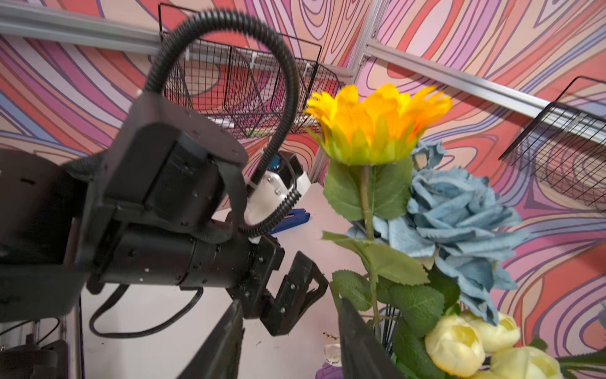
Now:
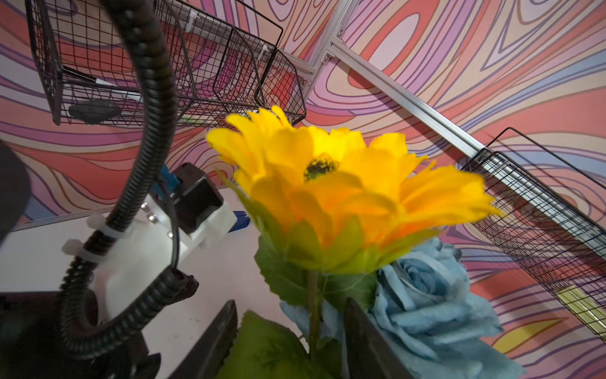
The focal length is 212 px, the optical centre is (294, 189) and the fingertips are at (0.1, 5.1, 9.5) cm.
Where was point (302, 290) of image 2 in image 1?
[357, 209]
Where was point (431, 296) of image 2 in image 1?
[451, 197]
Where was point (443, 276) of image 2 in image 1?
[465, 189]
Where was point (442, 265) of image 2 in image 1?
[466, 184]
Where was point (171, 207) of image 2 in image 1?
[278, 172]
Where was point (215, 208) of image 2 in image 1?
[299, 175]
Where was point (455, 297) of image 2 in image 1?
[468, 193]
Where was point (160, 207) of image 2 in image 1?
[273, 172]
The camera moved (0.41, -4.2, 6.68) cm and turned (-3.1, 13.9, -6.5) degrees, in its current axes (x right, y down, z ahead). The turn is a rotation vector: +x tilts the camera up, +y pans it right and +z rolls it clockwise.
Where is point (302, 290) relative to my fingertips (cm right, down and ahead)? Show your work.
In image 1: (357, 209)
Lens distortion: small
Corrected for the turn = (357, 209) rotated by (3.1, -13.9, 6.5) degrees = (302, 201)
Shift in y = 201 - 290 = -89 px
Pixels from centre = 201 - 189 = 12 px
Depth = (focal length * move down - pixels from centre * move ahead) / shift = (212 * (-4.2) - 12 * 6.68) / (-89) = (-890.4 - 80.16) / (-89) = -970.56 / (-89) = 10.9 cm
Right of the camera ~ 0.4 cm
Down from the camera ~ 4.9 cm
Offset = (right, down, depth) - fingertips = (0.4, 4.9, 10.9) - (0.1, 5.1, 9.5) = (0.3, -0.2, 1.4) cm
If I closed now, would that point be between the fingertips? maybe
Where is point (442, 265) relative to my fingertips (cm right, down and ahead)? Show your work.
In image 1: (466, 184)
Lens distortion: small, but non-square pixels can throw off triangulation
Estimated depth ~ 12.6 cm
Right of the camera ~ 8.9 cm
Down from the camera ~ 4.2 cm
Offset = (right, down, depth) - fingertips = (8.9, 4.2, 12.6) - (0.1, 5.1, 9.5) = (8.8, -0.9, 3.1) cm
If I closed now, would that point be between the fingertips? no
